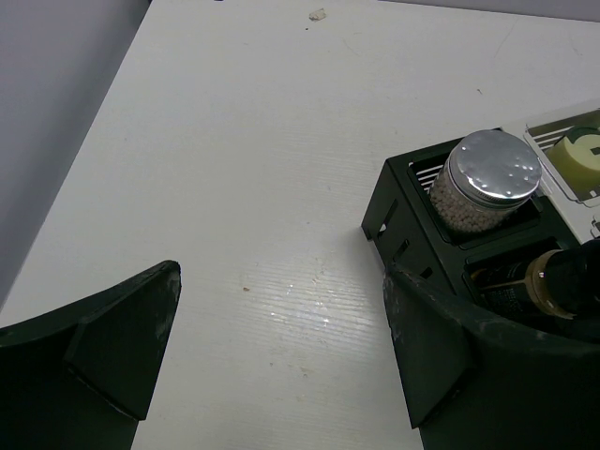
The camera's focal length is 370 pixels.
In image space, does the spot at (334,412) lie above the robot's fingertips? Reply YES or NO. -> NO.
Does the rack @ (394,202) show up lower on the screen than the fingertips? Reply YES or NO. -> NO.
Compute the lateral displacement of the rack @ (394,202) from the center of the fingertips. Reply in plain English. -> The lateral move that lines the hand up with the rack @ (394,202) is 8.9 centimeters right.
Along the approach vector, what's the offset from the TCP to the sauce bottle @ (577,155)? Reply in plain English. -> The fingertips would draw even with the sauce bottle @ (577,155) after a forward move of 15.3 centimeters.
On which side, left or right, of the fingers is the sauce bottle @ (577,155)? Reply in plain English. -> Horizontally, the sauce bottle @ (577,155) is offset from the gripper to the right.
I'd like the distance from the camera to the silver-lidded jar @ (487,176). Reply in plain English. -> From where the picture was taken, the silver-lidded jar @ (487,176) is about 23.9 centimeters away.
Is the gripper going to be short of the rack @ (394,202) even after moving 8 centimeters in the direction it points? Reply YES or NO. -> YES
